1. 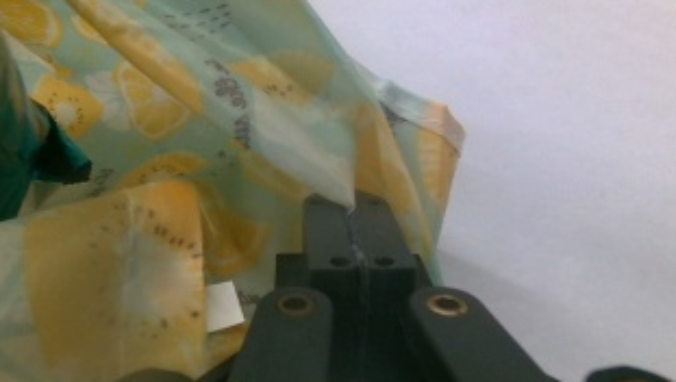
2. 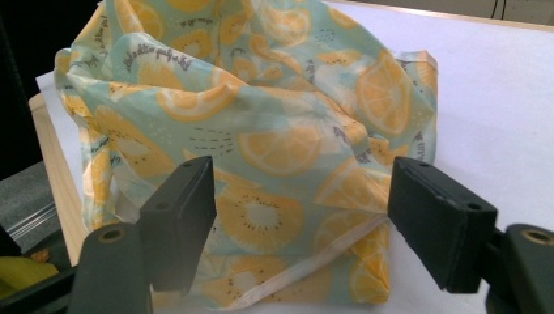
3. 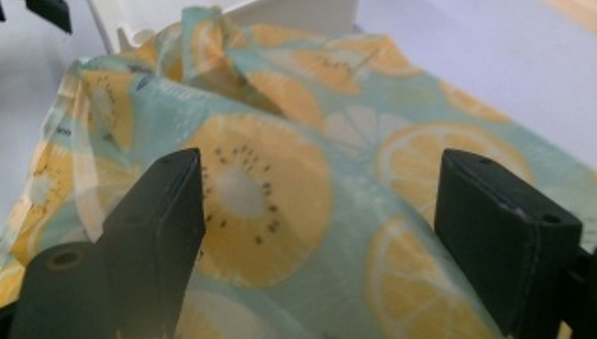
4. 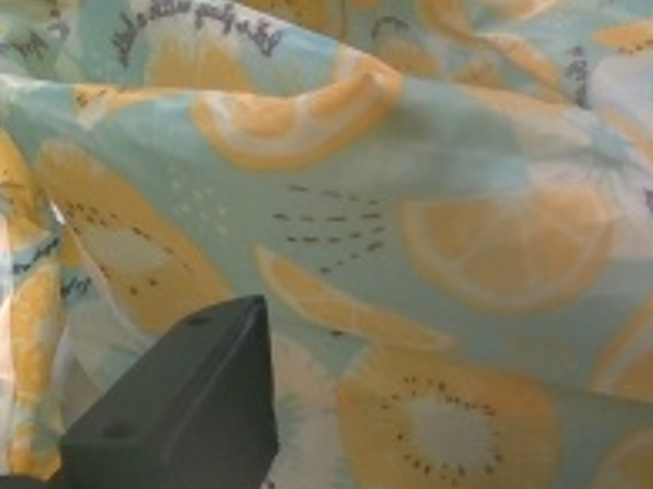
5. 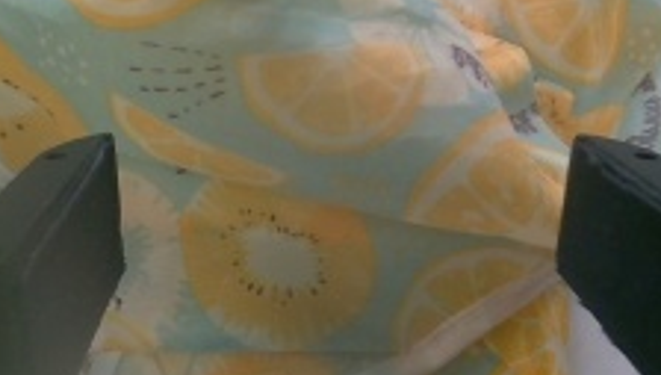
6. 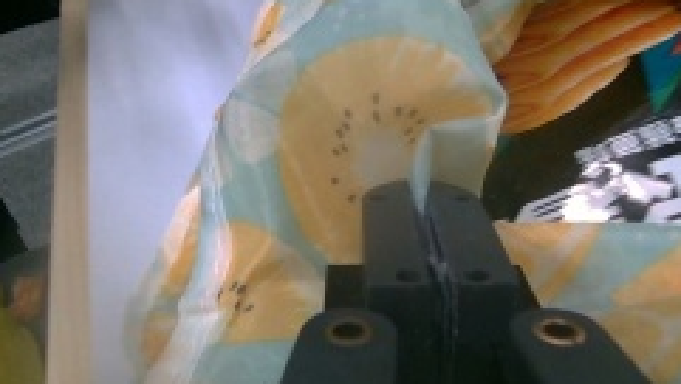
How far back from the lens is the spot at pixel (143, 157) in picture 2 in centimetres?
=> 14.1 centimetres or so.
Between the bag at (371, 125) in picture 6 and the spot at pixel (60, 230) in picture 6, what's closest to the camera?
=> It's the bag at (371, 125) in picture 6.
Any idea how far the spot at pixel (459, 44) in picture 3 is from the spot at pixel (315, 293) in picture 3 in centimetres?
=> Estimated: 30.3 centimetres.
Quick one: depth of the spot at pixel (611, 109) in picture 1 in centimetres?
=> Around 21.7 centimetres.
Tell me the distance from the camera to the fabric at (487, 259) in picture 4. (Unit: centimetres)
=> The fabric at (487, 259) in picture 4 sits about 11.6 centimetres away.
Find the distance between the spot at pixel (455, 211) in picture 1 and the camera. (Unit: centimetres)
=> That's 18.9 centimetres.
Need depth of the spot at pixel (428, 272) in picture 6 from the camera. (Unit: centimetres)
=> It's roughly 8.4 centimetres from the lens.
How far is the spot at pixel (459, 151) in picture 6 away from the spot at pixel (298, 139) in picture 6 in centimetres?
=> Close to 3.5 centimetres.
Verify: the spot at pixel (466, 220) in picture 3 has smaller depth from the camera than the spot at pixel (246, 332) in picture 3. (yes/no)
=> Yes
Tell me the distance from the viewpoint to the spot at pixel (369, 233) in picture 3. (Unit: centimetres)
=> Roughly 9.2 centimetres.
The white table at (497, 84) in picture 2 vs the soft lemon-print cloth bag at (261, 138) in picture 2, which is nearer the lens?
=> That's the soft lemon-print cloth bag.
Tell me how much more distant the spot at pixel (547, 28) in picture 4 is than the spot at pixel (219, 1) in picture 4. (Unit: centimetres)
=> The gap is 6.2 centimetres.
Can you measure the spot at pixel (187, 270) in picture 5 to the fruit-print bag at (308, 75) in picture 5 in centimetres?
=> Somewhere around 6.5 centimetres.
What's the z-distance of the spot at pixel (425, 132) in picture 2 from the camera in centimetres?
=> Looks like 16.7 centimetres.
